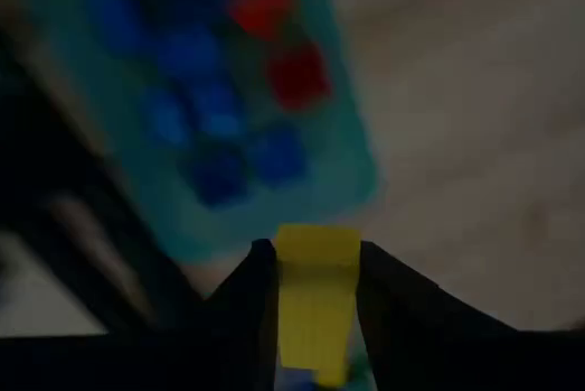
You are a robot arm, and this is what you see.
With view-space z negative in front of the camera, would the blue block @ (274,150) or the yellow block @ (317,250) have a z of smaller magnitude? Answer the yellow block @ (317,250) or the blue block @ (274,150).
The yellow block
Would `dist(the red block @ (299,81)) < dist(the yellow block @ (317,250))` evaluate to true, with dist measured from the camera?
No
